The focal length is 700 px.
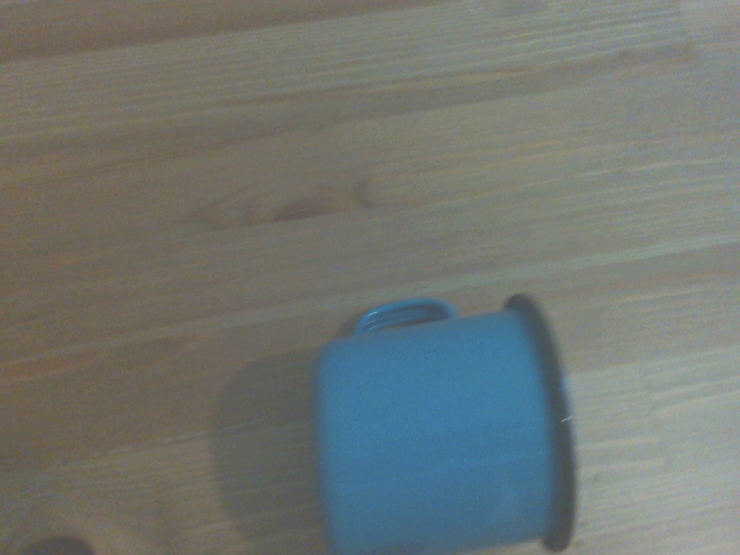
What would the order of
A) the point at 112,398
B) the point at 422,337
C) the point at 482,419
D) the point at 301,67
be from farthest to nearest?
the point at 301,67 > the point at 112,398 > the point at 422,337 > the point at 482,419

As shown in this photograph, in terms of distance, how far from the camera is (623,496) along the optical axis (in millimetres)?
299

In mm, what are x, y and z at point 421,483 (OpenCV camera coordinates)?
(18, 66, 232)

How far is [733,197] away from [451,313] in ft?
0.506

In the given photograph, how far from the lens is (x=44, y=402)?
30.1 centimetres

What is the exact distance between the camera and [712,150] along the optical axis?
13.78 inches

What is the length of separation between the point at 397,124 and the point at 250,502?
7.51 inches

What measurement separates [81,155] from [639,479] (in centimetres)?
29.4

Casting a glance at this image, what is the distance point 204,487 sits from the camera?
0.293 metres

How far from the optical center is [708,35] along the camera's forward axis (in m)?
0.371

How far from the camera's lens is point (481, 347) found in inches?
9.79

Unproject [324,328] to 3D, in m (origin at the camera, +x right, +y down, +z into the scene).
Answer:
(-0.019, 0.019, 0.316)

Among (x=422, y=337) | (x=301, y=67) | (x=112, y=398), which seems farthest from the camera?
(x=301, y=67)

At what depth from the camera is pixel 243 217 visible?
331 mm

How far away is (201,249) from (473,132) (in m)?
0.145

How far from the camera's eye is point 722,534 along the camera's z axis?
0.295 meters

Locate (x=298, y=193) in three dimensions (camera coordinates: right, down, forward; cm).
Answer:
(-3.3, -4.4, 33.6)

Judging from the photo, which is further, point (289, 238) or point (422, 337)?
point (289, 238)

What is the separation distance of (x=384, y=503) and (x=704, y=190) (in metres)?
0.227

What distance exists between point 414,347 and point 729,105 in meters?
0.228

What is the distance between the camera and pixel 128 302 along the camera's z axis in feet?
1.038

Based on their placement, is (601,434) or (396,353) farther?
(601,434)

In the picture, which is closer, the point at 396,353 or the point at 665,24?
the point at 396,353
